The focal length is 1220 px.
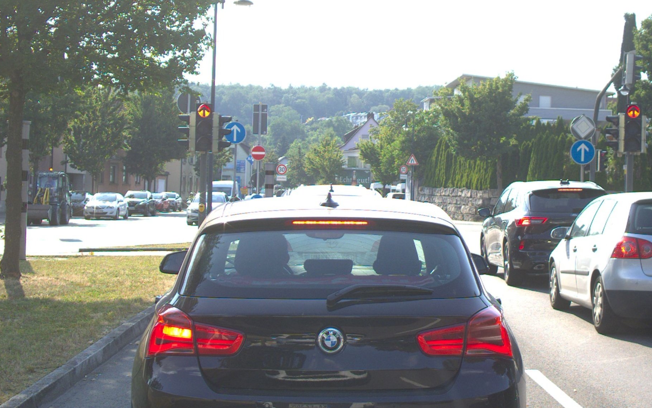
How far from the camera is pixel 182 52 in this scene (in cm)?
1700

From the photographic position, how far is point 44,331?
11574mm

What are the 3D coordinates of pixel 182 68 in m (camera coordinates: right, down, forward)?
(-1.97, -1.86, 16.84)

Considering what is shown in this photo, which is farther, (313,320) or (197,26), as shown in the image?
(197,26)

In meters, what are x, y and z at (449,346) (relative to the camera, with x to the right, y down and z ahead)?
(0.50, 0.57, 4.94)

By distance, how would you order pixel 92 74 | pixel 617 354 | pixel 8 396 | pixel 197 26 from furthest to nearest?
pixel 197 26 > pixel 92 74 > pixel 617 354 > pixel 8 396

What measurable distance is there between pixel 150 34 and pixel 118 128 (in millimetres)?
60411

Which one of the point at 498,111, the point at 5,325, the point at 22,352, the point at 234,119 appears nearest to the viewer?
the point at 22,352

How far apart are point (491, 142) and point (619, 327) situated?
163 ft

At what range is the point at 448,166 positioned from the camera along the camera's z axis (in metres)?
79.7

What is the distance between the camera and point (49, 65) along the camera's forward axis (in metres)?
15.6

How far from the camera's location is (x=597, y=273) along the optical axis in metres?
13.3

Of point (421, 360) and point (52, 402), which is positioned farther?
point (52, 402)

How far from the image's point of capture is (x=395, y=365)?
4889mm

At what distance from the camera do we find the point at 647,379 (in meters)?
9.71

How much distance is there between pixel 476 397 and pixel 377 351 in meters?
0.44

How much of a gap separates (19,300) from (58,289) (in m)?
1.80

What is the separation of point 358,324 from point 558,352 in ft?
22.2

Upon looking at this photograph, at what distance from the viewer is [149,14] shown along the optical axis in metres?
16.7

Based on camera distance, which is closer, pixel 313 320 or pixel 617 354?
pixel 313 320

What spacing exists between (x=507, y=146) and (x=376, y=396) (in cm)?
5739

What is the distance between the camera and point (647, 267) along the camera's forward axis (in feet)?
39.4

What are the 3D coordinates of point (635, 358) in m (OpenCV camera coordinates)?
(2.78, 1.38, 10.95)
